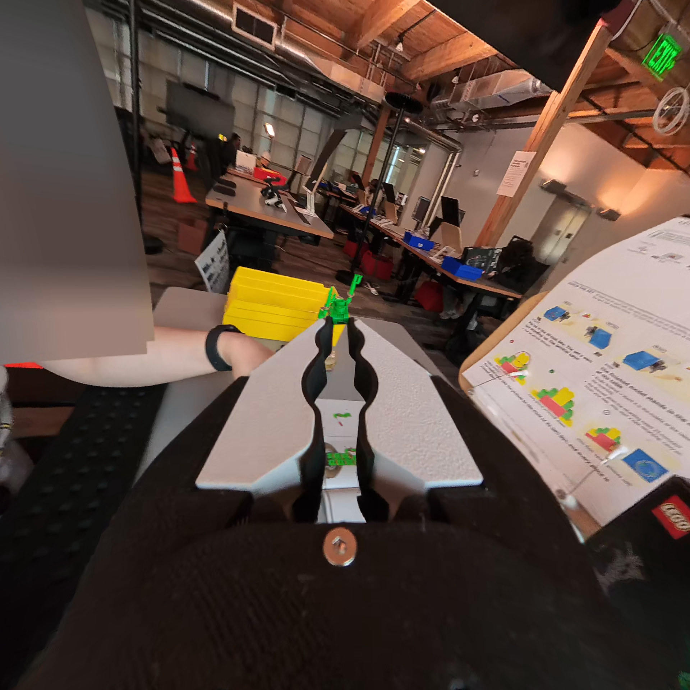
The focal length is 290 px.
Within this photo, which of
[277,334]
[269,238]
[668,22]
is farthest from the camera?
[668,22]

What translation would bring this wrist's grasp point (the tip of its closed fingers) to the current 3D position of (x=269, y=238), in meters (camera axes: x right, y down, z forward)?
(-0.476, -0.662, 1.682)

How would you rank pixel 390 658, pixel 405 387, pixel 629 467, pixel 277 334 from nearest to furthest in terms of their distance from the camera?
pixel 390 658 < pixel 405 387 < pixel 629 467 < pixel 277 334

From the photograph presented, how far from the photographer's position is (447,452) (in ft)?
0.231

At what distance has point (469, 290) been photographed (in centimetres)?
256.8

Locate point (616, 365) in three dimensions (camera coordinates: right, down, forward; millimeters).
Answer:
(361, 27, 385)

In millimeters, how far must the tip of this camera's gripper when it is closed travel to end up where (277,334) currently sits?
584

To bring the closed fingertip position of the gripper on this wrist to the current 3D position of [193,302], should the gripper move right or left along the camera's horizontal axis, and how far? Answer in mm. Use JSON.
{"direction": "left", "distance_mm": 399}

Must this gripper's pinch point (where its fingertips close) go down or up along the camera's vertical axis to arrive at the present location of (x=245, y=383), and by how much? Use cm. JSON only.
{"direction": "down", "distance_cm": 2.5}

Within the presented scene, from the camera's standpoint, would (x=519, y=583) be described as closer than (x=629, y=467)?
Yes

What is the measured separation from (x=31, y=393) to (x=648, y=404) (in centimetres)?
92.6

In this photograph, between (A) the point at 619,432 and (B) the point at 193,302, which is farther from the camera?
(B) the point at 193,302

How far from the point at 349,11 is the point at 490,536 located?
730.7 cm

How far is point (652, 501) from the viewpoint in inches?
10.00

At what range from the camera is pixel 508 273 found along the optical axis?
2733 millimetres

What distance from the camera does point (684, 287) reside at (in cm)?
37.3

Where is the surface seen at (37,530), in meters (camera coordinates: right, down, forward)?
(-0.296, 0.179, 0.278)

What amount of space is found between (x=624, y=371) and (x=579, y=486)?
0.159m

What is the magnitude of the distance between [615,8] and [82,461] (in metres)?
4.483

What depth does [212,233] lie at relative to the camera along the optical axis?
2026 mm

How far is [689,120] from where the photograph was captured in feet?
11.406

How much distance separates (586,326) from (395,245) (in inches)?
131.34

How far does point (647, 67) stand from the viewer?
2725mm

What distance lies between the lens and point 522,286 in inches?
109.53

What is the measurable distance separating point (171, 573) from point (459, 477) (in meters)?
0.057

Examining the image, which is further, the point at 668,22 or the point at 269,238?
the point at 668,22

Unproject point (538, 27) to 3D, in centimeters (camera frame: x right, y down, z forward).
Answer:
(159.6, -261.8, 238.7)
